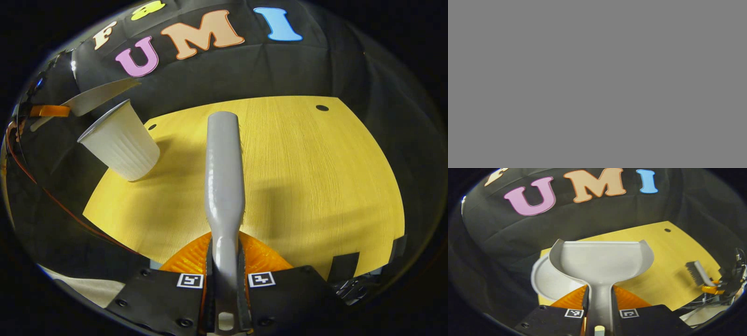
Q: What distance is the point at x=602, y=312 from the camera at?
A: 0.099 meters
Q: What distance is the point at x=561, y=187 from the camera at?
A: 0.404 meters
Q: What distance is the point at x=598, y=291 from the camera at?
A: 0.128 meters
Q: What distance is the desktop at x=671, y=261 from the camera at?
A: 0.415 meters
Q: What distance is the point at x=641, y=306 from the camera at?
A: 0.082 meters
Q: What distance is the point at x=632, y=185 from the camera at?
A: 0.456 meters
Q: How far is the point at x=547, y=321 from where the picture was taken?
A: 0.052 meters
